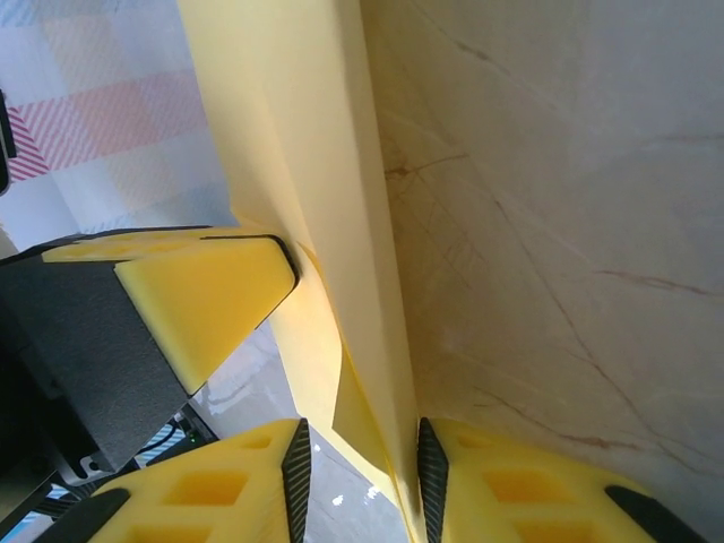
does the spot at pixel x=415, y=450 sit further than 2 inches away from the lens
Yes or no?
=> Yes.
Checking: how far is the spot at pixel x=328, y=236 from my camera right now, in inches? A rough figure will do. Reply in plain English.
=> Looking through the camera, the spot at pixel x=328, y=236 is about 3 inches away.
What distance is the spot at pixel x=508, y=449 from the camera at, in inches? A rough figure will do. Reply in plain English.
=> The distance between the lens and the spot at pixel x=508, y=449 is 3 inches.
